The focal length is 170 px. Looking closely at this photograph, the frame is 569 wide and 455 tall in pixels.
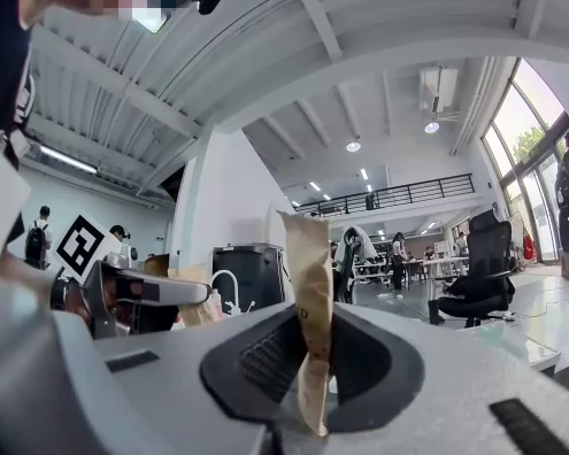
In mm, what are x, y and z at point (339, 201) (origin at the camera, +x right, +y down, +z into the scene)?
(2360, -1114, 7084)

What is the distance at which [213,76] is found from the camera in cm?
135.6

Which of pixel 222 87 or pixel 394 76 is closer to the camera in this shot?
pixel 222 87

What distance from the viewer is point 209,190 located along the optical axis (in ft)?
5.42

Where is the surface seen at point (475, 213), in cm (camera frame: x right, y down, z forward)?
(649.6, -39.2, 375.5)

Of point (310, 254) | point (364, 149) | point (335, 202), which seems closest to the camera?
point (310, 254)

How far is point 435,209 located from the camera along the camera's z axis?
440.3 cm

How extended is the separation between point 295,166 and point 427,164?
5536 millimetres

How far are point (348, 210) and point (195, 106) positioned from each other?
623.6 centimetres

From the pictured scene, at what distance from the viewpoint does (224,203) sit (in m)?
2.86

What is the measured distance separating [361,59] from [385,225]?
6162 millimetres

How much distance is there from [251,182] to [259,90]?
218.9 cm

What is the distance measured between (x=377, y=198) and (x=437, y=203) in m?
2.16

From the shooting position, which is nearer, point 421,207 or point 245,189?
point 245,189

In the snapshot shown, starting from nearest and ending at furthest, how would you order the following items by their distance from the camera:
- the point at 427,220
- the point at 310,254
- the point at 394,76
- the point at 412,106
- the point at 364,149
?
the point at 310,254, the point at 394,76, the point at 412,106, the point at 427,220, the point at 364,149

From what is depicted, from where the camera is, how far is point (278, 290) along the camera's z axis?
164.5 cm

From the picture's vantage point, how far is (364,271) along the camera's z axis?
599.0cm

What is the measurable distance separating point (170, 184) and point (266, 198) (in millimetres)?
2030

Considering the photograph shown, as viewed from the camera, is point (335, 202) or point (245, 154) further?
point (335, 202)

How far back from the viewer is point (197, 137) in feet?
6.51

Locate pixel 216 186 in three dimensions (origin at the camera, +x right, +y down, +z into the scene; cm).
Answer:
(-69.9, -40.6, 171.9)

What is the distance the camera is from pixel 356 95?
14.103 feet

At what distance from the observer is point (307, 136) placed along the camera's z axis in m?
6.30
